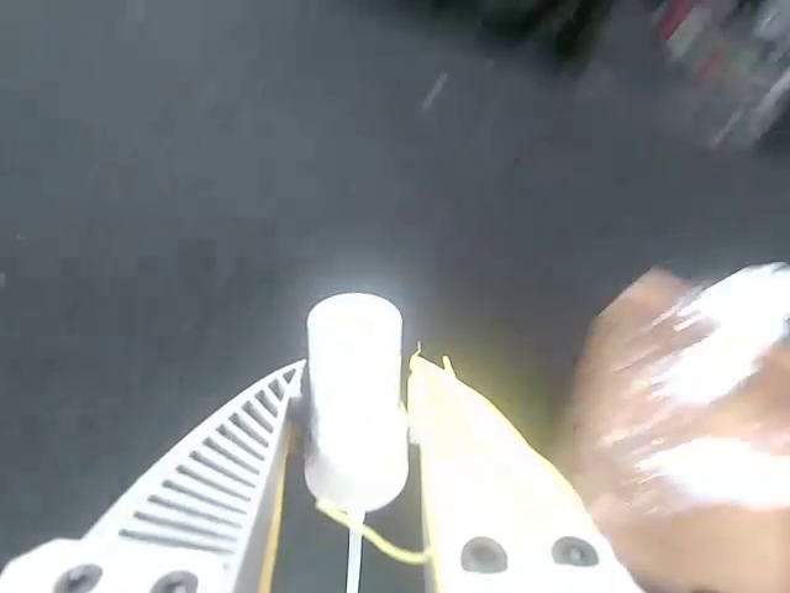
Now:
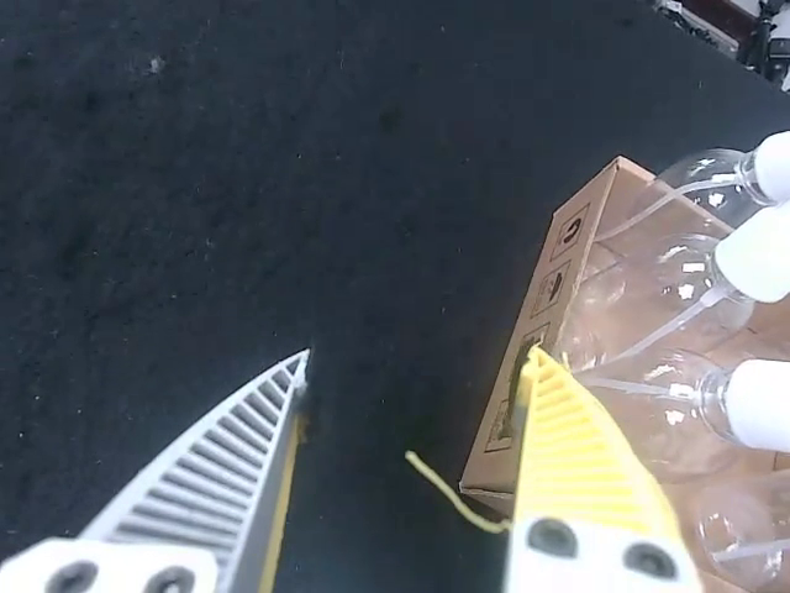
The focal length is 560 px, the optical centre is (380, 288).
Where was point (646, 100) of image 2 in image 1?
[665, 223]
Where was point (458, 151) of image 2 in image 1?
[514, 288]
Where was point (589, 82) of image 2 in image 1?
[615, 216]
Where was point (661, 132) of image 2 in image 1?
[680, 248]
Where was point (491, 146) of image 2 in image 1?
[540, 281]
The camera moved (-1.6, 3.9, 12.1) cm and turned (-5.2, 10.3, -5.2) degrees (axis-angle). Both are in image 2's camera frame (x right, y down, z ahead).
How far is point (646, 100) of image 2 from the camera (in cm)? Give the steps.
Match in image 1: (665, 223)
Lens distortion: small
Corrected for the turn = (665, 223) rotated by (5.2, -10.3, 5.2) degrees = (557, 198)
Shift in y = 198 - 100 = 98 px
Pixels from centre = 198 - 288 = -90 px
Depth = (focal length · move down - pixels from centre · move ahead) / shift = (560 · 3.9 - (-90) · 12.1) / 98 = (2184 - (-1089)) / 98 = 3273 / 98 = 33.4 cm
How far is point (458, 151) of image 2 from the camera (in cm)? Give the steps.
Match in image 1: (514, 288)
Lens distortion: small
Corrected for the turn = (514, 288) rotated by (5.2, -10.3, 5.2) degrees = (413, 245)
Shift in y = 245 - 151 = 94 px
Pixels from centre = 245 - 288 = -43 px
Depth = (focal length · move down - pixels from centre · move ahead) / shift = (560 · 3.9 - (-43) · 12.1) / 94 = (2184 - (-520.3)) / 94 = 2704.3 / 94 = 28.8 cm
